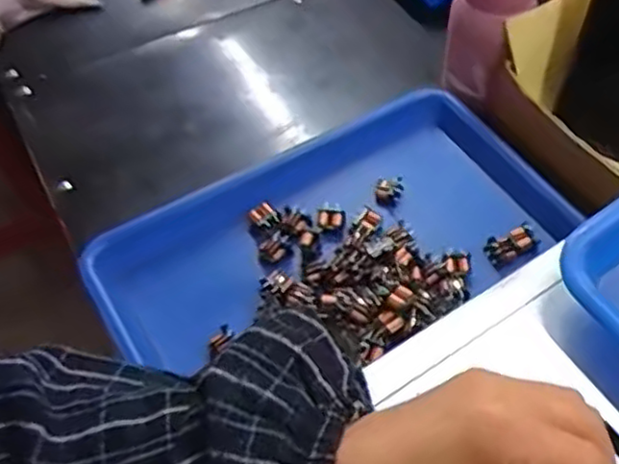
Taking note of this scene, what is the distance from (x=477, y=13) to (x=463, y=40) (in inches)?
1.05

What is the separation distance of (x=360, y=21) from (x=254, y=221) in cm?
27.8

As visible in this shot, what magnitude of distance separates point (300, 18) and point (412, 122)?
20.2 centimetres

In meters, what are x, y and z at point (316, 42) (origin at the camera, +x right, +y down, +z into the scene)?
(0.009, -0.191, 0.690)

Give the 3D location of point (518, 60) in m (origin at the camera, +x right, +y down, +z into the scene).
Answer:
(0.172, -0.142, 0.543)

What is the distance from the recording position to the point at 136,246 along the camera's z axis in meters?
0.521

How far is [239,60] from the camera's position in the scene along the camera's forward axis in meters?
0.674

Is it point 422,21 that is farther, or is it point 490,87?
point 422,21

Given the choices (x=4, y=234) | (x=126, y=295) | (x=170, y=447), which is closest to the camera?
(x=170, y=447)

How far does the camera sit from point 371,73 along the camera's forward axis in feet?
2.194

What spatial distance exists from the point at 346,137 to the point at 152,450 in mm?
357

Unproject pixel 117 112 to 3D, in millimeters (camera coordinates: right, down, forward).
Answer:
(-169, -108, 645)

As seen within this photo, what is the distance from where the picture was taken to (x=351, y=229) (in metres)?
0.530

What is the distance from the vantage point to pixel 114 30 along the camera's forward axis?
73.3 centimetres

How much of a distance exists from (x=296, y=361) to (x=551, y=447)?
0.325 feet

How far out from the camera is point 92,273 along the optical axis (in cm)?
49.7

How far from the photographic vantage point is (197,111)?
625 millimetres

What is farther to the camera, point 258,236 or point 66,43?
point 66,43

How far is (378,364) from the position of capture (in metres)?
0.326

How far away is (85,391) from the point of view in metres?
0.293

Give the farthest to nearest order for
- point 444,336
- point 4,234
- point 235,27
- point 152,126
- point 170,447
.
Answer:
point 4,234, point 235,27, point 152,126, point 444,336, point 170,447

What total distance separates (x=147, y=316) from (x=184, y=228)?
69 millimetres
